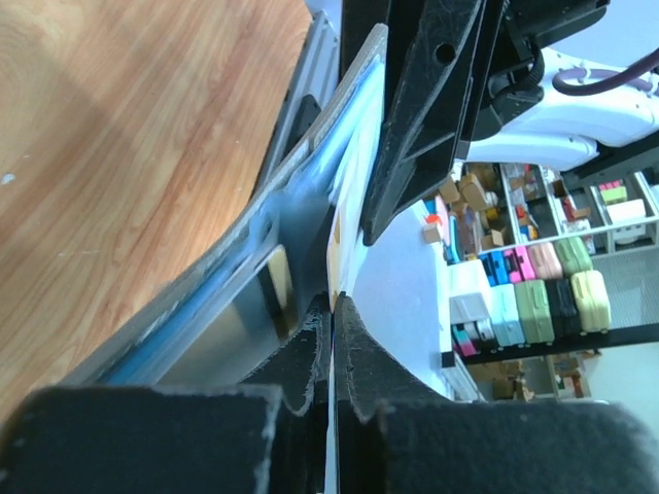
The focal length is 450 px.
How far is the spot at pixel <523, 218> from where the picture was taken? Use cm. Answer in JSON.
Answer: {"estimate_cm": 443.5}
The spot at pixel <54, 192> and the spot at pixel <187, 113>: which of them is farther from the lens? Answer in JSON.
Answer: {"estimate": "spot at pixel <187, 113>"}
For this image, determine the depth of the spot at pixel <591, 309>. Use cm. Answer in JSON.
Answer: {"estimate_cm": 373.2}
What distance separates the spot at pixel <369, 190> from the camera? Use cm. Answer in JSON.
Answer: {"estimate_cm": 16.8}
How far into the scene is the spot at pixel <29, 196>, counting from the camera? Use cm. Answer in JSON.
Answer: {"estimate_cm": 20.9}
the depth at the spot at pixel <160, 436>? Use cm. Answer in JSON.
Answer: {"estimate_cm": 3.2}
